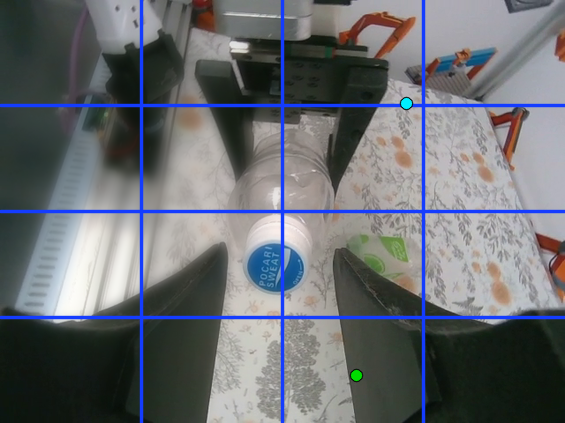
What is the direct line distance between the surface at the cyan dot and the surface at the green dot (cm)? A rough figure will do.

76

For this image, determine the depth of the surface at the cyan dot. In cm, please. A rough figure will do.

76

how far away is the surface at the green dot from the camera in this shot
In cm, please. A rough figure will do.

10

